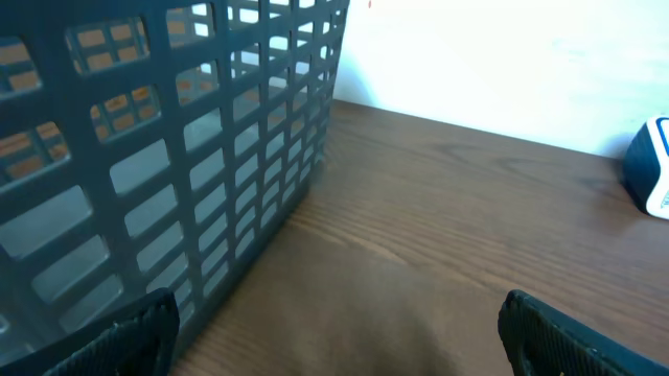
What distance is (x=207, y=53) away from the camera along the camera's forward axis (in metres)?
0.145

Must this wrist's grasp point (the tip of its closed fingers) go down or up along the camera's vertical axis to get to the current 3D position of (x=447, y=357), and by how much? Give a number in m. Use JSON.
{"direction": "down", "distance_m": 0.092}

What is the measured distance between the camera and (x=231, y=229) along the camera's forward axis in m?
0.224

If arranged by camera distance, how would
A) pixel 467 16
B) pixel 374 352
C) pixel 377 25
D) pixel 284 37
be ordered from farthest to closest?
pixel 377 25 → pixel 467 16 → pixel 374 352 → pixel 284 37

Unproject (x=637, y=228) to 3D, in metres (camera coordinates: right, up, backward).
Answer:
(0.354, -0.047, -0.396)

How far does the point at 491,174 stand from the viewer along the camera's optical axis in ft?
1.540

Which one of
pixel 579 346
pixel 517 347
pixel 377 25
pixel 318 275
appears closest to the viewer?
pixel 579 346

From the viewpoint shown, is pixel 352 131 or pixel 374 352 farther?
pixel 352 131

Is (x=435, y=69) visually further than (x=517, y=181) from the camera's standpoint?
Yes

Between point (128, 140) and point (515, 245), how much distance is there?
362mm

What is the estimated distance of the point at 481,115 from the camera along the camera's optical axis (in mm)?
574

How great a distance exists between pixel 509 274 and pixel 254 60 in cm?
29.4

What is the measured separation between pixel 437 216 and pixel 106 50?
0.378 metres

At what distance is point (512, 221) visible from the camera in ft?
1.276

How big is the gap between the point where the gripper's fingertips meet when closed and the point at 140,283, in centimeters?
10.5

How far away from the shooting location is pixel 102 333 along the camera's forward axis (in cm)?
7.0

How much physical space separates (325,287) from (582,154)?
49.1 centimetres

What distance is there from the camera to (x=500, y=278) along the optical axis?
0.318m

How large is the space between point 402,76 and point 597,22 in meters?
0.273

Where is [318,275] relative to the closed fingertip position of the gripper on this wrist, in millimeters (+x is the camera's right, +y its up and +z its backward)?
(-16, -44, -211)

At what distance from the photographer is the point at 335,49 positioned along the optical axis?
11.77 inches

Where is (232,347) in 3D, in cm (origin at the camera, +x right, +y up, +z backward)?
(-7.6, -11.6, -24.6)

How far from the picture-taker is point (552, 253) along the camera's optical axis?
0.352m

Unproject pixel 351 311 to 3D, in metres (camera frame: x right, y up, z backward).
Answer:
(0.012, -0.101, -0.278)

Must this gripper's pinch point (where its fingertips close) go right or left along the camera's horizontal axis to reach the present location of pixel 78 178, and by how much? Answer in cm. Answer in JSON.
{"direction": "left", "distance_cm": 8.1}

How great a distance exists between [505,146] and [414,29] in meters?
0.236
